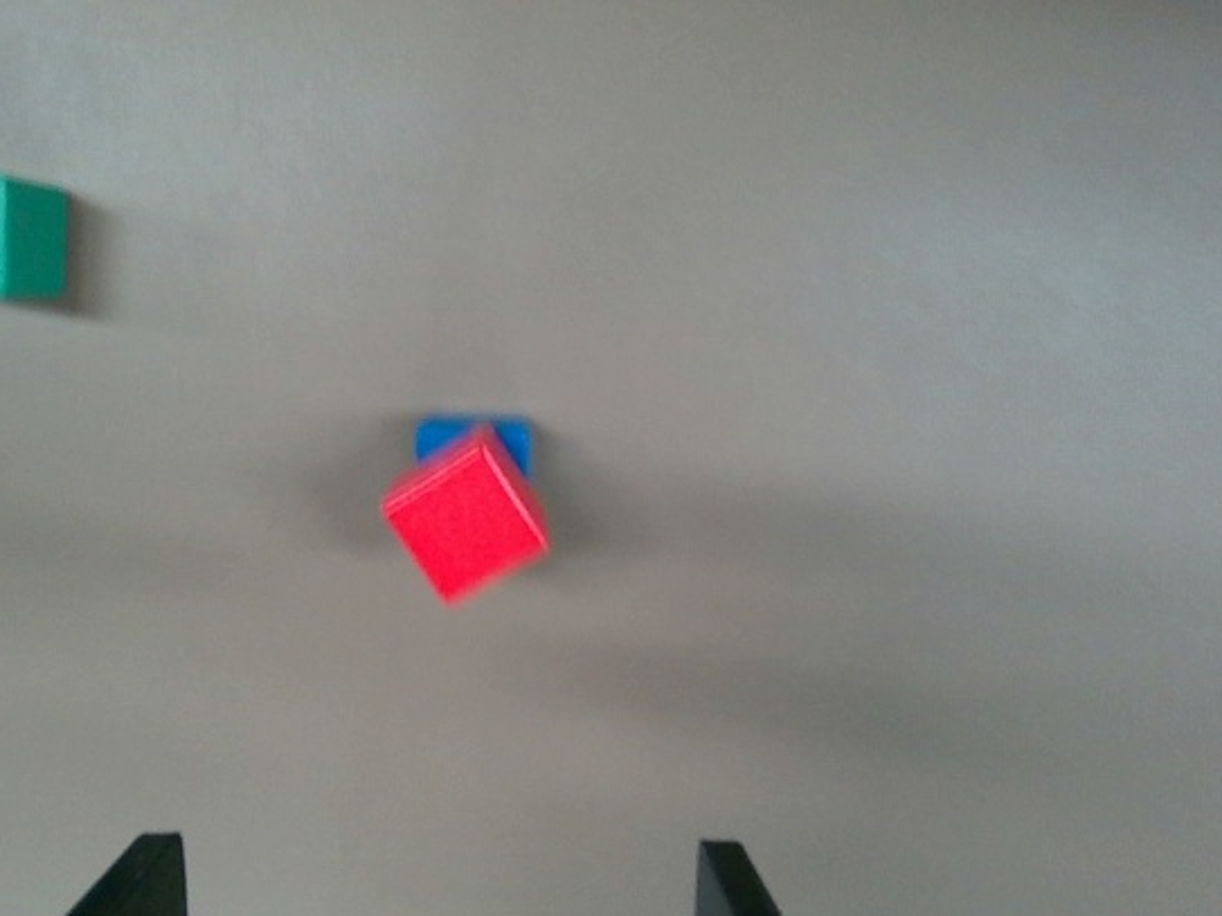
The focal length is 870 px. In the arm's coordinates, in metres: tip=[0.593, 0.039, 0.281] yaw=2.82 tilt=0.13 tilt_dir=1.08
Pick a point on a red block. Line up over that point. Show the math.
Red block: at (464, 512)
Where the gripper would land: (485, 579)
Error right in the image ≈ -0.008 m
Error up in the image ≈ 0.027 m
Image right, in the arm's axes = (cos(yaw), sin(yaw)) = (cos(2.82), sin(2.82)) = (-0.949, 0.316)
Image up, in the arm's axes = (-sin(yaw), cos(yaw)) = (-0.316, -0.949)
Move = error right · image right + error up · image up = -0.008 · (-0.949, 0.316) + 0.027 · (-0.316, -0.949) = (-0.001, -0.028) m
Target = tip + move = (0.593, 0.039) + (-0.001, -0.028) = (0.592, 0.011) m
Distance to move = √((-0.001)² + (-0.028)²) = 0.028 m
Lined up before moving (within 0.02 m)? 0.028 ≥ 0.02, so no
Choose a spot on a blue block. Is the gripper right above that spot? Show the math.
Blue block: at (439, 433)
Where the gripper would land: (485, 579)
Error right in the image ≈ -0.021 m
Error up in the image ≈ 0.051 m
Image right, in the arm's axes = (cos(yaw), sin(yaw)) = (cos(2.82), sin(2.82)) = (-0.949, 0.316)
Image up, in the arm's axes = (-sin(yaw), cos(yaw)) = (-0.316, -0.949)
Move = error right · image right + error up · image up = -0.021 · (-0.949, 0.316) + 0.051 · (-0.316, -0.949) = (0.004, -0.055) m
Target = tip + move = (0.593, 0.039) + (0.004, -0.055) = (0.597, -0.016) m
Distance to move = √(0.004² + (-0.055)²) = 0.055 m
Lined up (within 0.02 m)? 0.055 ≥ 0.02, so no
